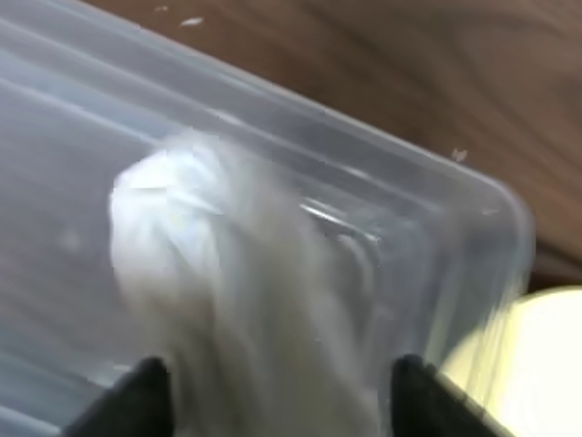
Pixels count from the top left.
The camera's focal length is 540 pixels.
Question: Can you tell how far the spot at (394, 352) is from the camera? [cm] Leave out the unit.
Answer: 26.4

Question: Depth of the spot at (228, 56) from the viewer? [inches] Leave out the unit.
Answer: 11.1

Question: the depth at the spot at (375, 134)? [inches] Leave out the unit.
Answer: 11.3

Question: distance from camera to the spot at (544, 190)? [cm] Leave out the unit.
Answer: 29.7

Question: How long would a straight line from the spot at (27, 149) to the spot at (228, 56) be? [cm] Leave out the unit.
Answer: 11.2

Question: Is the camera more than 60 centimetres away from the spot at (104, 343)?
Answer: No.

